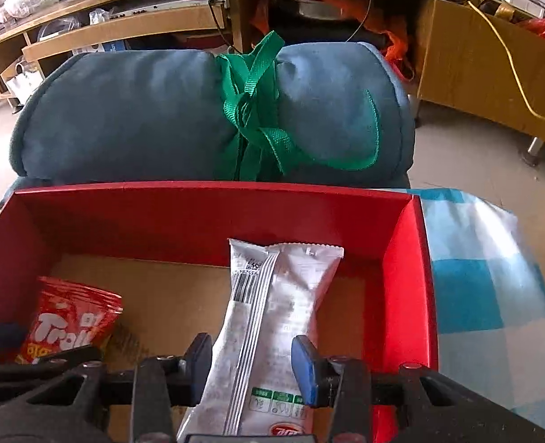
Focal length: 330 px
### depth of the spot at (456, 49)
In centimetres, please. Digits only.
51.7

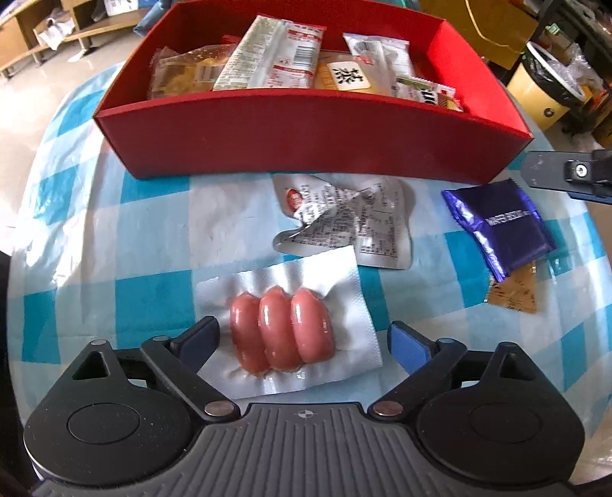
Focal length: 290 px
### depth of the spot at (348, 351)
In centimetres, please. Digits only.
14.1

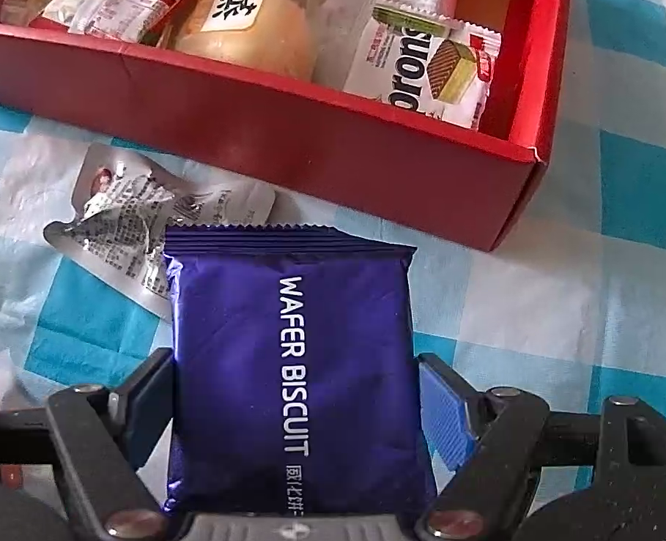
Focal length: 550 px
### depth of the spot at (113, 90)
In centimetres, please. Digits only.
19.4

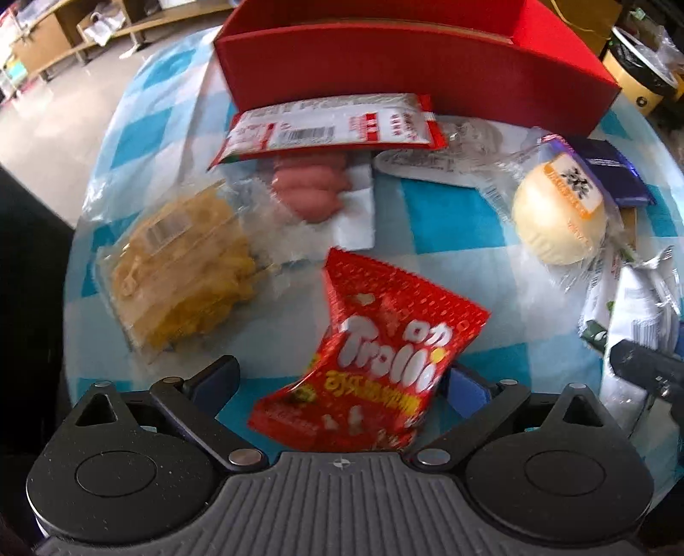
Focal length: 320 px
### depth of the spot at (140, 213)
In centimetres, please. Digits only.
17.7

